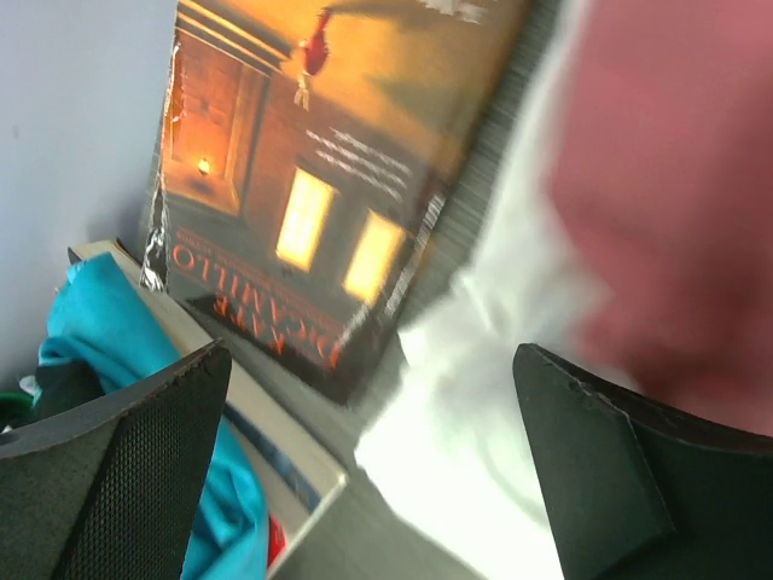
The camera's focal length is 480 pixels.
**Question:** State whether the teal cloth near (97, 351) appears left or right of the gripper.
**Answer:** Left, I think.

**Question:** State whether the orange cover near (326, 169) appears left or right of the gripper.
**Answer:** Left, I think.

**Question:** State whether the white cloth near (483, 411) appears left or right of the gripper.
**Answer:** Right, I think.

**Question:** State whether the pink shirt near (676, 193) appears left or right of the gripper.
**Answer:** Right, I think.

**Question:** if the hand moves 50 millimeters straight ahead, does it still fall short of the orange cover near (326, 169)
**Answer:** Yep.

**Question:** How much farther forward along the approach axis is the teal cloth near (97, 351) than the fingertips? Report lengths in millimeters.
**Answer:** Still 54 millimeters.

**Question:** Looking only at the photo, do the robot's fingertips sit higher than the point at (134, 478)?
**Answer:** Yep.

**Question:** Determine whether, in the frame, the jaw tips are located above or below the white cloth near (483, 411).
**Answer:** The jaw tips appear above the white cloth near (483, 411) in the frame.

